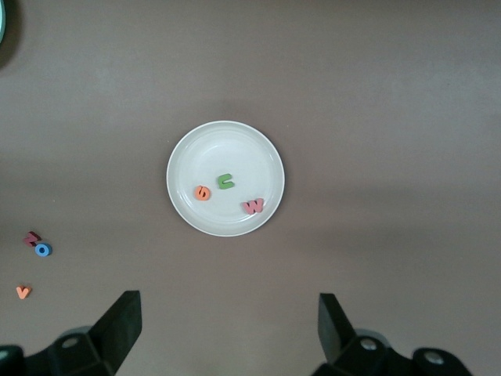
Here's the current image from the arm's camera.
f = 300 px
Does the plate at x=220, y=148 measure less than 0.35 m from side to side?
=> Yes.
